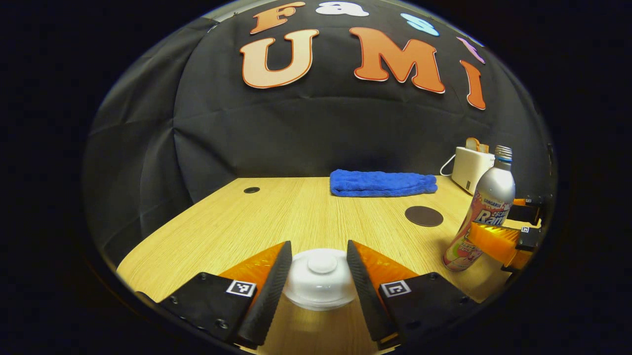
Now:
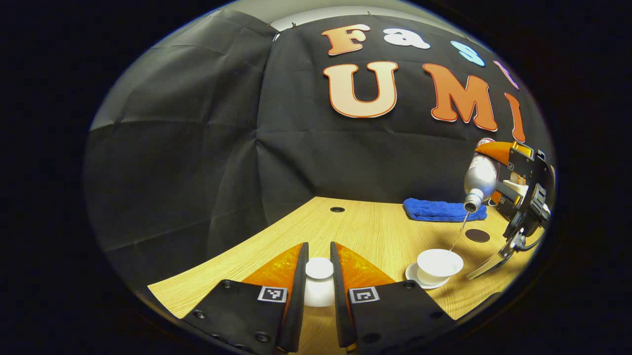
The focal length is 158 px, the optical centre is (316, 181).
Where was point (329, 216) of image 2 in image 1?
[238, 199]
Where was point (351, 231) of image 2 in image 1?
[253, 215]
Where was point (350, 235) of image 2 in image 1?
[249, 220]
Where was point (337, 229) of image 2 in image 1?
[239, 212]
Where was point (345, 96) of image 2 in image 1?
[257, 68]
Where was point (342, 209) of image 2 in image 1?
[258, 189]
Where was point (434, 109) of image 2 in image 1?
[358, 68]
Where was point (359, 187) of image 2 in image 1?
[277, 163]
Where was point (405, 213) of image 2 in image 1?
[328, 188]
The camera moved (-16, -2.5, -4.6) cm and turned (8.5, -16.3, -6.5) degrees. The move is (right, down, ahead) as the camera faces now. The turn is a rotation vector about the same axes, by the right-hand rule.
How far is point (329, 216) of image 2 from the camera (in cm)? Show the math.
Same point in image 1: (238, 199)
Lens distortion: too large to triangulate
Depth by eye: about 52.7 cm
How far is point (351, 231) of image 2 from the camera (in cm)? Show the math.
Same point in image 1: (253, 215)
Lens distortion: too large to triangulate
Depth by eye: about 41.1 cm
